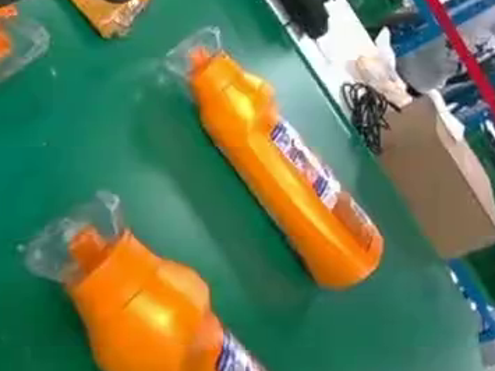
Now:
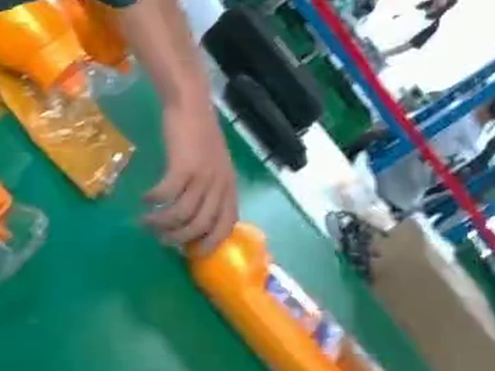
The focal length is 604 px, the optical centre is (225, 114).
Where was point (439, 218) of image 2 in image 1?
[458, 106]
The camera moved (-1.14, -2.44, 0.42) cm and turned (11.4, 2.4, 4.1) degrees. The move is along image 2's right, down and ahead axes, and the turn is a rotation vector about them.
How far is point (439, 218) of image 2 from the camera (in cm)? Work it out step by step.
In image 1: (458, 106)
Lens distortion: small
With the camera's turn undone = (458, 106) rotated by (-11.4, -2.4, -4.1) degrees = (436, 211)
Parallax in y = 211 - 218 = -7 px, too small to triangulate
Depth ~ 174.1 cm
